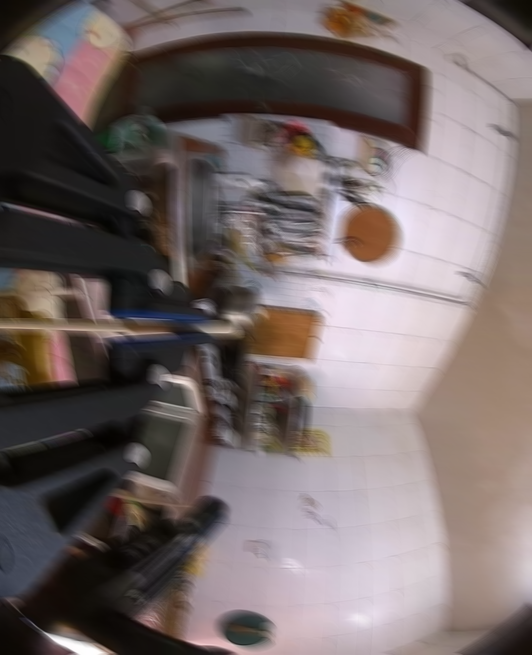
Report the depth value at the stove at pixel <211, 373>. The camera is 1.41 metres from the stove at pixel <211, 373>.
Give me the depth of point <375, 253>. Point <375, 253> sits about 1.42 metres away.
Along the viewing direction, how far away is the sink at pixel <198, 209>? 1.03 metres, roughly.
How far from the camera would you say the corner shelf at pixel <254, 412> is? Its depth is about 1.84 metres.
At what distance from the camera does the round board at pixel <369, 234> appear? Depth: 1.36 metres.
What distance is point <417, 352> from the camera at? It's 1.88 metres away.
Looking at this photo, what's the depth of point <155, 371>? Roughly 0.07 metres.
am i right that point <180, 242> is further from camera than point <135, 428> Yes
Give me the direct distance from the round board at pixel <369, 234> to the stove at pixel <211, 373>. Straight line: 1.24 metres.
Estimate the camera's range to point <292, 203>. 1.27 metres, roughly.
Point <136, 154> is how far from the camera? Somewhere near 0.75 metres.
